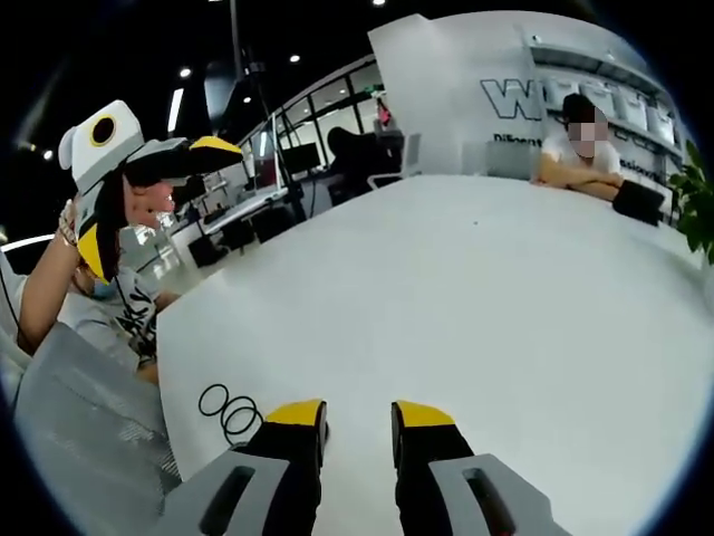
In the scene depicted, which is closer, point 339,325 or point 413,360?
point 413,360

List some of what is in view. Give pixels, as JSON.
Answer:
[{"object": "rings", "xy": [228, 411]}]

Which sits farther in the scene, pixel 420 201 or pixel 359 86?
pixel 359 86

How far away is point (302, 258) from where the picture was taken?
0.449 m

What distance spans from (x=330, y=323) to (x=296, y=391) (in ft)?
0.307

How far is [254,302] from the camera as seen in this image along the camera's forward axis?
34.9 cm

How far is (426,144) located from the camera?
6.843 feet

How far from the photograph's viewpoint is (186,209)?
2826 mm

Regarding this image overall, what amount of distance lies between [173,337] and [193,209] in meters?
3.669

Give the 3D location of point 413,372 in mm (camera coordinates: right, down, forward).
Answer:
(46, 76, 190)

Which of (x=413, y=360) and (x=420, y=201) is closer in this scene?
(x=413, y=360)

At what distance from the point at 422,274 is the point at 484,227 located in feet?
0.682

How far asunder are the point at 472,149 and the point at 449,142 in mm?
249

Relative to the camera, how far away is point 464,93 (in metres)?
1.555

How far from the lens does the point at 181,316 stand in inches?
14.56

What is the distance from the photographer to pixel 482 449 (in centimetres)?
11.7

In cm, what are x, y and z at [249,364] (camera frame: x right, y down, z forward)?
(-12.4, 9.0, 23.4)

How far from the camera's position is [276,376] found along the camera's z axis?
0.214 m
